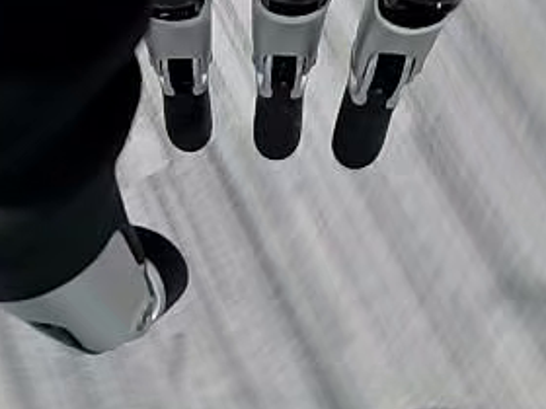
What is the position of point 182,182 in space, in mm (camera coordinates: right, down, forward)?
(-87, -22, 589)

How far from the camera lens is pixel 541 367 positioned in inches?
19.67

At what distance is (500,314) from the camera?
515 millimetres

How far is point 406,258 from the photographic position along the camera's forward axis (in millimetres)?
537

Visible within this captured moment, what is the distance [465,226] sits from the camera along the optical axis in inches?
21.19

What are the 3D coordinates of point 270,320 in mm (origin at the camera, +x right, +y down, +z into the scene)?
(-2, 103, 539)

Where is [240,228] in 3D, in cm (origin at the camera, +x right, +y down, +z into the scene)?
(-2.9, 2.2, 56.7)

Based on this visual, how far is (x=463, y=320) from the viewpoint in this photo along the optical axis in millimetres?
517

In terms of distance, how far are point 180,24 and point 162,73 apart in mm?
24

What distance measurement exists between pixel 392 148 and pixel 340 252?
0.338 feet

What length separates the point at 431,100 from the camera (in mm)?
572

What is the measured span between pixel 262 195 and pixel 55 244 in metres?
0.499

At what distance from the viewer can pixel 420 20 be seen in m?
0.135

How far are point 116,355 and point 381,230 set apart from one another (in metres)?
0.270

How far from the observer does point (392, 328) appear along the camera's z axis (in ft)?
1.708

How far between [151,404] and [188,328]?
0.078 m

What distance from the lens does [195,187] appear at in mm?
585

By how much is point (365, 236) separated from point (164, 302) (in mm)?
452
